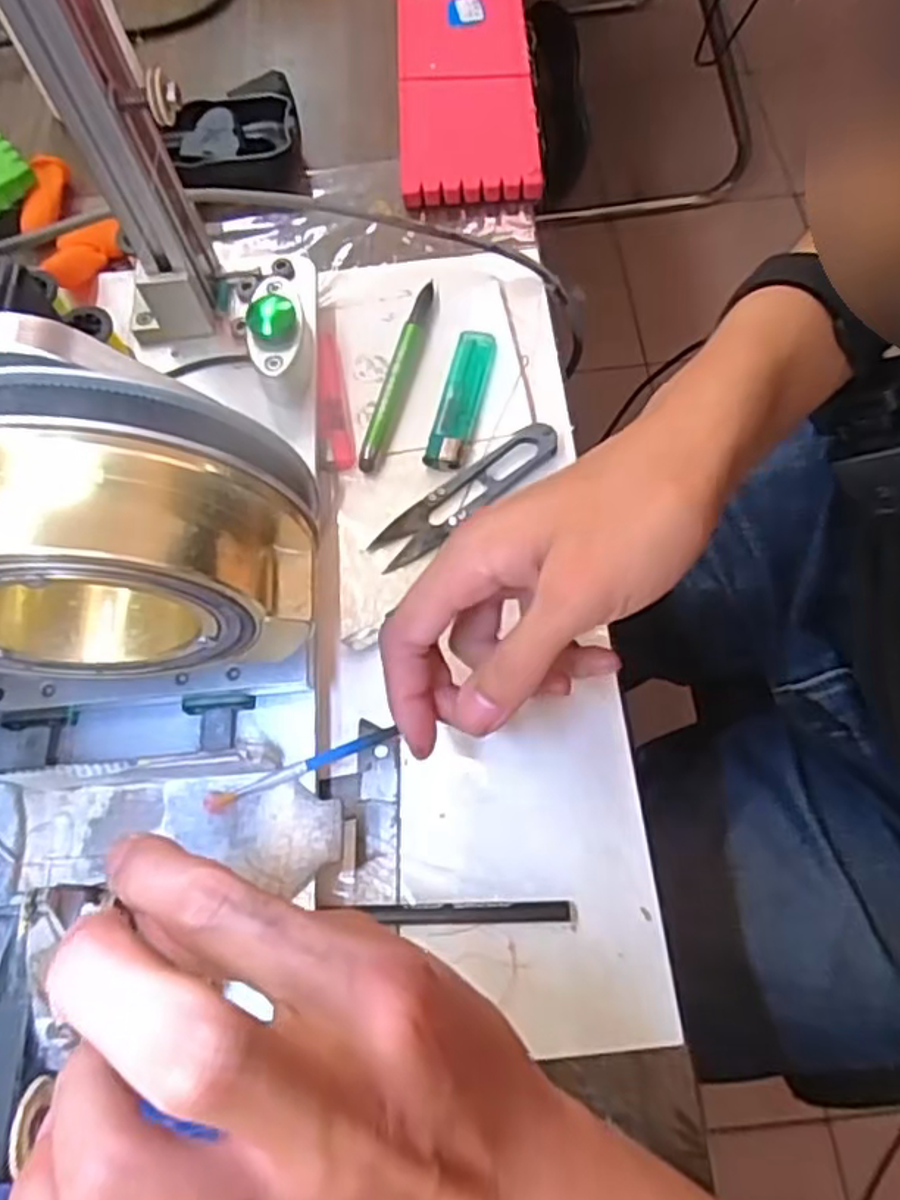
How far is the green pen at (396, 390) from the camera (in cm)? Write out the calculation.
Opposite edges: (432, 282), (365, 474)
True span parallel to the image plane ≈ 10.5 cm
Apparent span = sqrt((432 - 365)^2 + (474 - 282)^2) = 203 px
Focal length ≈ 850 px
Depth = focal length * true span / apparent span = 850 * 10.5 / 203 = 44.0 cm
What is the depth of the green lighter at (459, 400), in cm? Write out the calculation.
Opposite edges: (482, 332), (441, 470)
True span parallel to the image plane ≈ 7.2 cm
Apparent span = sqrt((482 - 441)^2 + (470 - 332)^2) = 144 px
Depth = focal length * true span / apparent span = 850 * 7.2 / 144 = 42.5 cm
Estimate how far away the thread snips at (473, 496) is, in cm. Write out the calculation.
Opposite edges: (385, 567), (558, 436)
True span parallel to the image plane ≈ 10.3 cm
Apparent span = sqrt((558 - 385)^2 + (567 - 436)^2) = 217 px
Depth = focal length * true span / apparent span = 850 * 10.3 / 217 = 40.3 cm
